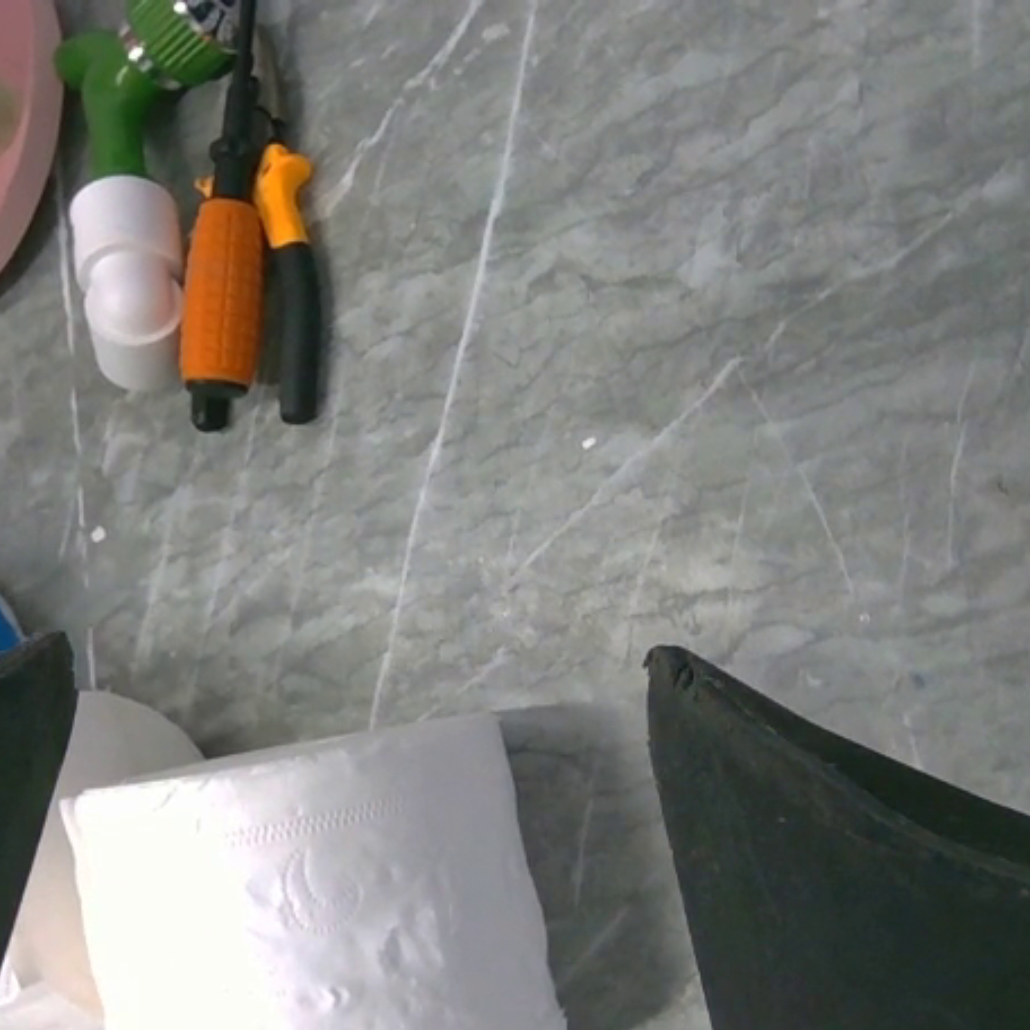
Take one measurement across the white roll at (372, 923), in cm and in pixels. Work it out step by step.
True span ≈ 10.7 cm
Opposite edges: (95, 974), (533, 895)
Span in the image = √((533 − 95)² + (974 − 895)²) = 445 px
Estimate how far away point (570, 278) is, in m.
0.292
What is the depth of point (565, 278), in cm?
29.4
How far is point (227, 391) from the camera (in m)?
0.333
